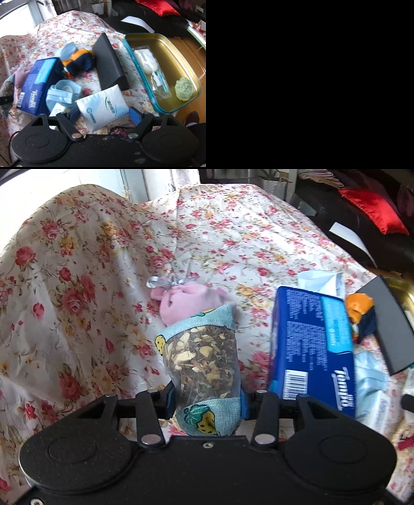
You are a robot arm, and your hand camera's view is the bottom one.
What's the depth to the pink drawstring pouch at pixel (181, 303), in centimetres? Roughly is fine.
21 centimetres

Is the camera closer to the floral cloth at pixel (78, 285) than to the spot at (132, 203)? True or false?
True

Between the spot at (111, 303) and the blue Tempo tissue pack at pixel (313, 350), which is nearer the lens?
The blue Tempo tissue pack at pixel (313, 350)

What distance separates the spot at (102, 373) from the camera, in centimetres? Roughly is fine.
17 centimetres

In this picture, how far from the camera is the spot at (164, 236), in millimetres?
314 millimetres

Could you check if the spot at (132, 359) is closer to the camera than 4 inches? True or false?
False

